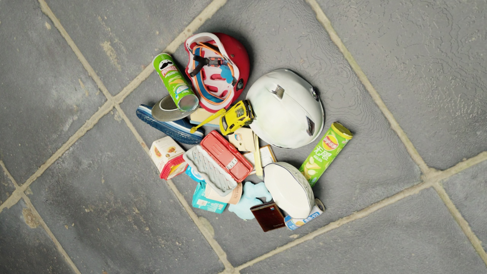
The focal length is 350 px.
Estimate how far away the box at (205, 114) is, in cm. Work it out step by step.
Opposite edges: (189, 115), (219, 118)
Physical size across the view ~ 10.0 cm
Apparent size = sqrt((219 - 189)**2 + (118 - 115)**2) = 30 px
Depth = focal length * physical size / apparent size = 350 * 10.0 / 30 = 116.7 cm
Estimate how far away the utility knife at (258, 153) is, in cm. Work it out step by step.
Opposite edges: (254, 132), (260, 178)
Physical size across the view ~ 15.3 cm
Apparent size = sqrt((260 - 254)**2 + (178 - 132)**2) = 46 px
Depth = focal length * physical size / apparent size = 350 * 15.3 / 46 = 116.4 cm
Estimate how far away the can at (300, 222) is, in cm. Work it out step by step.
Opposite edges: (285, 225), (323, 203)
Physical size across the view ~ 14.4 cm
Apparent size = sqrt((323 - 285)**2 + (225 - 203)**2) = 44 px
Depth = focal length * physical size / apparent size = 350 * 14.4 / 44 = 114.5 cm
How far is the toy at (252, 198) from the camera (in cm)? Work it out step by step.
Opposite edges: (264, 182), (239, 217)
Physical size across the view ~ 14.9 cm
Apparent size = sqrt((264 - 239)**2 + (217 - 182)**2) = 43 px
Depth = focal length * physical size / apparent size = 350 * 14.9 / 43 = 121.3 cm
